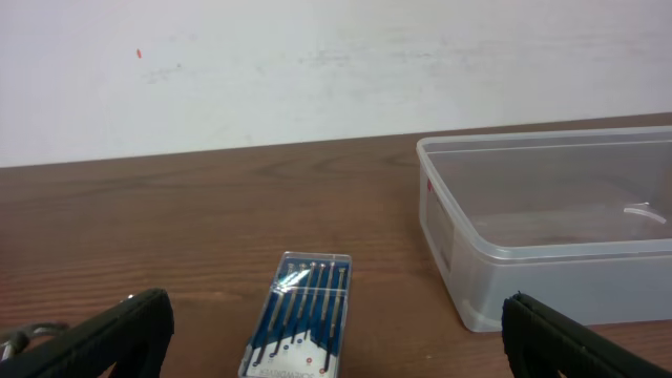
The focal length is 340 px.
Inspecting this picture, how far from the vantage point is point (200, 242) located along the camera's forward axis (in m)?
0.388

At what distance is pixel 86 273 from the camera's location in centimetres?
35.1

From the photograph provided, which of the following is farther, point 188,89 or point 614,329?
point 188,89

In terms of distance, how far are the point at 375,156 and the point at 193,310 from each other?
0.357m

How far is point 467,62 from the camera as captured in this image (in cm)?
57.2

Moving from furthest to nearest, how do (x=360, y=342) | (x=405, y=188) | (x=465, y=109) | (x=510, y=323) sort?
(x=465, y=109)
(x=405, y=188)
(x=360, y=342)
(x=510, y=323)

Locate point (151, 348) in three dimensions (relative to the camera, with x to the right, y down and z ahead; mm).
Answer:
(-48, 41, 87)

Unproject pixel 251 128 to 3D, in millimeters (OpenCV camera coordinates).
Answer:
(-150, -105, 589)

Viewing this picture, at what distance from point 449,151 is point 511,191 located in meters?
0.102

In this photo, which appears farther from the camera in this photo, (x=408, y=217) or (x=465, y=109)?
(x=465, y=109)

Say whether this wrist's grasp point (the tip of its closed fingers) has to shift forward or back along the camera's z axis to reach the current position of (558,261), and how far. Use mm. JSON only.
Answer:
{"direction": "forward", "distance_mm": 130}

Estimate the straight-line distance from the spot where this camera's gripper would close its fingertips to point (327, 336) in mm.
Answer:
199

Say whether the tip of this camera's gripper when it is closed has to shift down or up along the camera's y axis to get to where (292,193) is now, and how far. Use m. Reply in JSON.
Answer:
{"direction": "up", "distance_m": 0.028}

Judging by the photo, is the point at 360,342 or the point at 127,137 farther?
the point at 127,137

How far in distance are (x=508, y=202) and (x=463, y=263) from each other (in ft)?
0.548

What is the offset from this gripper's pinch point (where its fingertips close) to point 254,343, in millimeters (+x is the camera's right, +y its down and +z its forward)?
(-66, 91, 178)

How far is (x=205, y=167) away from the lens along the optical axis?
21.70 inches

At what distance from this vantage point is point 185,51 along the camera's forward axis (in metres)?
0.522

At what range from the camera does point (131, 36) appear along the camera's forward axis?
1.661 feet

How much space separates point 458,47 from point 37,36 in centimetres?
64.2

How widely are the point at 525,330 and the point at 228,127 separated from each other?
0.572 metres

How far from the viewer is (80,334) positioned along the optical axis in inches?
2.61

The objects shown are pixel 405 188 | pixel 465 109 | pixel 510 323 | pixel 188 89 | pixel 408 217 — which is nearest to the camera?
pixel 510 323

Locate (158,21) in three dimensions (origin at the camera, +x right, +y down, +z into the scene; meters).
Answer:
(-0.267, -0.249, 0.500)

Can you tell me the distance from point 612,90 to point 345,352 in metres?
0.707

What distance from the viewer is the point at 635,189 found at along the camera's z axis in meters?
0.394

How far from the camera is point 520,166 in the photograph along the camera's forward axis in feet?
1.205
